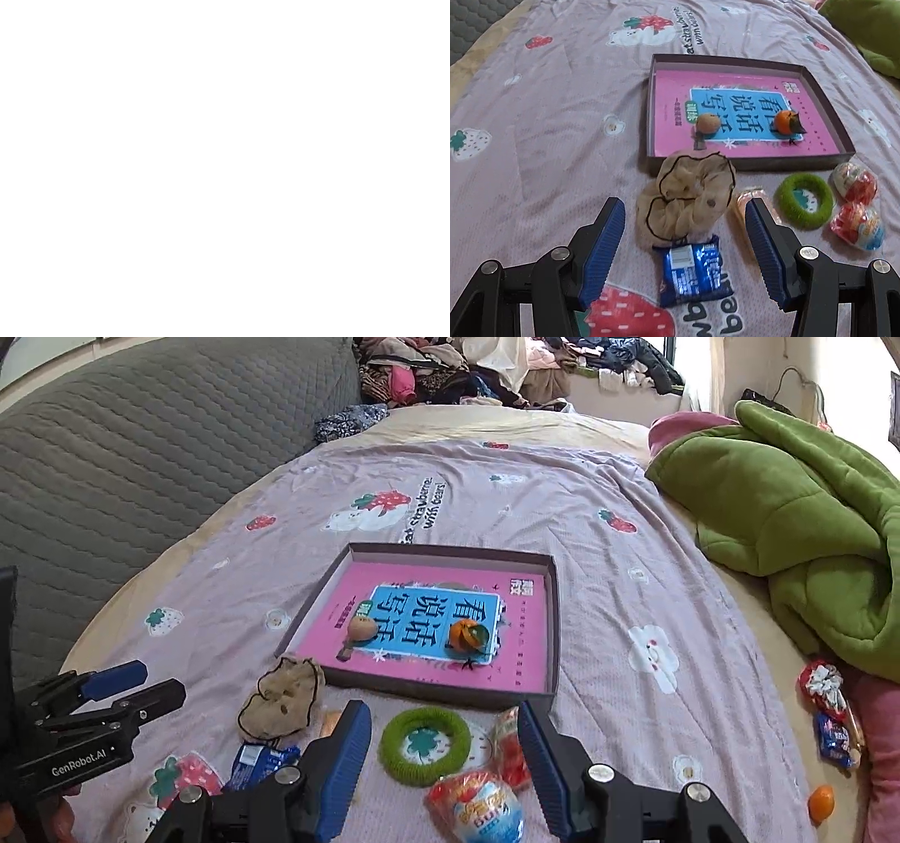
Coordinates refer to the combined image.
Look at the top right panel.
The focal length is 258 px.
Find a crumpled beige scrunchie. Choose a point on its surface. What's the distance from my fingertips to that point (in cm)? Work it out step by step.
Where the fingertips would meet: pixel (686, 203), depth: about 13.1 cm
Crumpled beige scrunchie: pixel (687, 196), depth: about 25.1 cm
Ahead = object depth - fingertip depth = 25.1 - 13.1 = 12.0 cm
Right of the fingertips: about 0.1 cm
Down from the fingertips: about 2.5 cm
Distance = sqrt(ahead^2 + right^2 + down^2) = sqrt(12.0^2 + 0.1^2 + 2.5^2) = 12.3 cm
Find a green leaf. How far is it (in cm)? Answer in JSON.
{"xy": [788, 121], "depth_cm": 35.2}
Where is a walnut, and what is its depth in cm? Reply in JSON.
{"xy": [707, 124], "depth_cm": 34.2}
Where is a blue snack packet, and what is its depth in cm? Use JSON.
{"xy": [694, 270], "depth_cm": 21.2}
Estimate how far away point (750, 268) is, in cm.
23.0
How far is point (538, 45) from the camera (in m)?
0.469
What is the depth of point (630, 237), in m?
0.243
